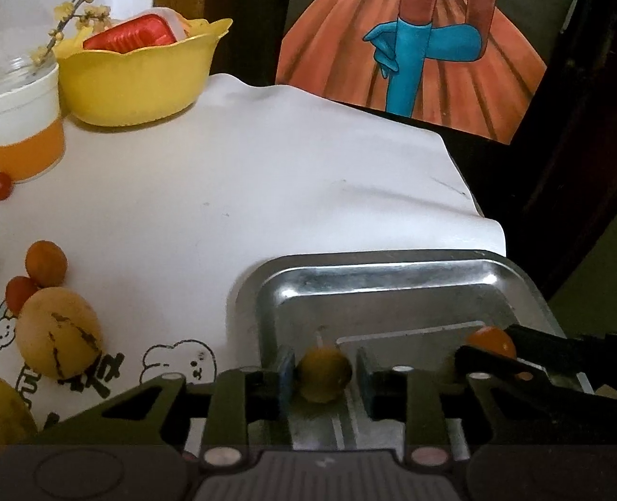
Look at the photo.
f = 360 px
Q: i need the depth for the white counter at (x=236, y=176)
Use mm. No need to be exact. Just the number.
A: 296
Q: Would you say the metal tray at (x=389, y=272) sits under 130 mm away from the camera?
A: no
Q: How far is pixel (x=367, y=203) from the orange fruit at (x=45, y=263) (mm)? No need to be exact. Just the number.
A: 246
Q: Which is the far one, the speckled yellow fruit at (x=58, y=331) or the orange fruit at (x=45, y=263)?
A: orange fruit
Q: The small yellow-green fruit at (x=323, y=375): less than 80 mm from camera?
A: no
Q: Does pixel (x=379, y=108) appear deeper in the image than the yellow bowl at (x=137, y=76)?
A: yes
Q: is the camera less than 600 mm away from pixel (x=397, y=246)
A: yes
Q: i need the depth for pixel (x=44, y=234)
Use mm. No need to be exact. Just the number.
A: 211
